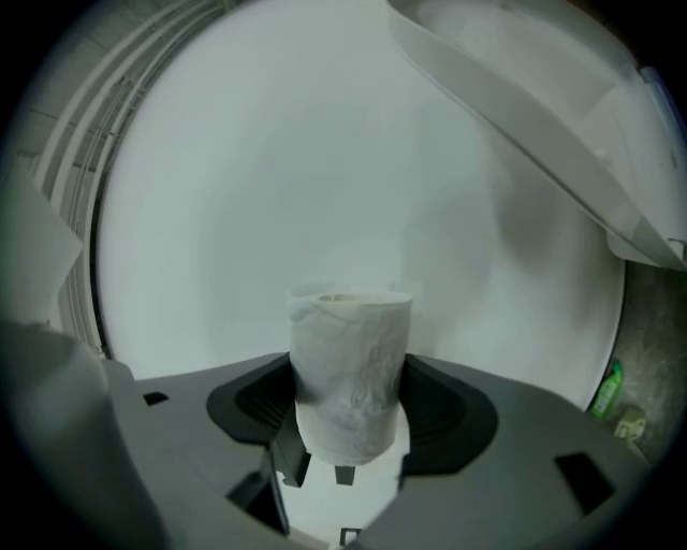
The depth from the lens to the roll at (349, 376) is 6.7 cm.
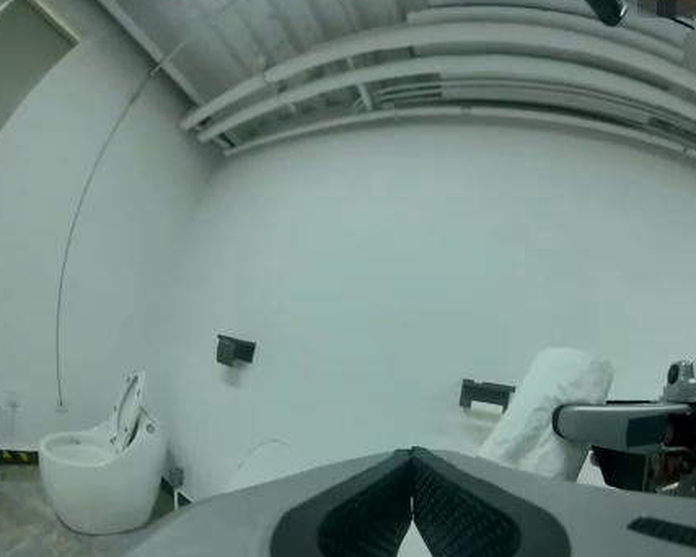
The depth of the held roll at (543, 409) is 13.1 cm.
